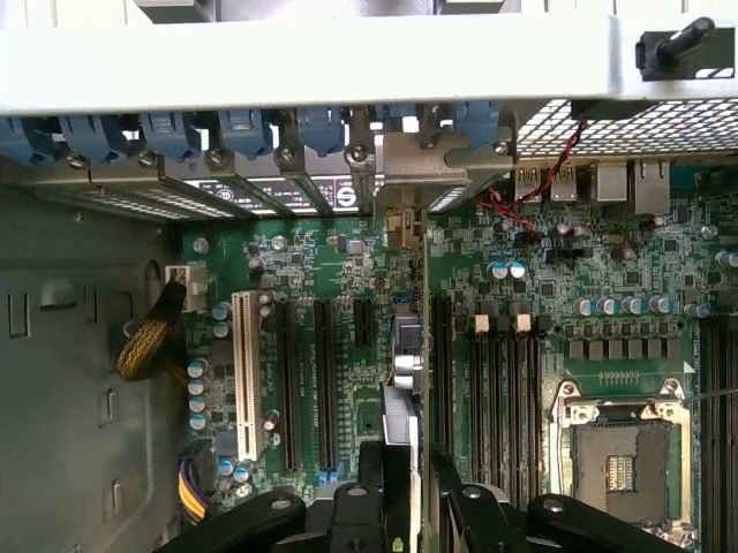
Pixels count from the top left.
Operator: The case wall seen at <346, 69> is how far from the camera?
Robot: 8.7 cm, roughly.
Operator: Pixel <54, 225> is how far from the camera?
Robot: 15.5 cm, roughly.
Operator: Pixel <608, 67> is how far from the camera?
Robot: 8.8 cm, roughly.
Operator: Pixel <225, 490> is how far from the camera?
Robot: 24.0 cm, roughly.
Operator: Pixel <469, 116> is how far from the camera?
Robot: 11.6 cm, roughly.
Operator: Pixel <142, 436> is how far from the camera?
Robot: 20.8 cm, roughly.
